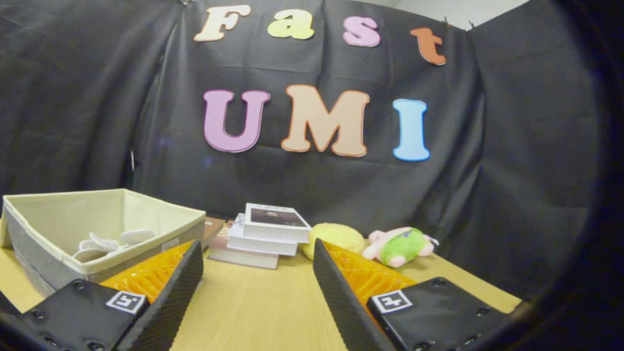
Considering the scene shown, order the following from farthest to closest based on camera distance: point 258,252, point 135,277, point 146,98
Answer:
point 146,98, point 258,252, point 135,277

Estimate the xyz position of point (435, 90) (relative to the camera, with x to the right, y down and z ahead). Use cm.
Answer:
(63.0, -44.6, 95.7)

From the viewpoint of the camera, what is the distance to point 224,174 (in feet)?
3.044

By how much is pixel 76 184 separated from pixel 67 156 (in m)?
0.134

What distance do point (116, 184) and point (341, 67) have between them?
1.179 m

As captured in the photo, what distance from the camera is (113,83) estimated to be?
0.637m

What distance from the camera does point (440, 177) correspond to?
38.40 inches

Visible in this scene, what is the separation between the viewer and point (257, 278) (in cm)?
46.1

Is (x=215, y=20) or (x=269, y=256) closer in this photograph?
(x=269, y=256)

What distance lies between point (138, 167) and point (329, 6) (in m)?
1.348

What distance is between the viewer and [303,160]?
0.955m

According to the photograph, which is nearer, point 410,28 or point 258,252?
point 258,252

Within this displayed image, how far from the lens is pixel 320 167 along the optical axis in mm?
962

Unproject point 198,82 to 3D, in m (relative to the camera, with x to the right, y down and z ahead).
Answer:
(-0.500, -0.480, 0.876)

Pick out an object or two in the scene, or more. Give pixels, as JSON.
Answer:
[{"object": "bare table", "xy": [247, 330]}, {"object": "open storage box", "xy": [40, 244]}]

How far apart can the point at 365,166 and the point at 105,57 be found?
1.249m

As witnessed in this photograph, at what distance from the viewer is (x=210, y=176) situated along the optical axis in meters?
0.918

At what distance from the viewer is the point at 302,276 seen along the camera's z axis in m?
0.498
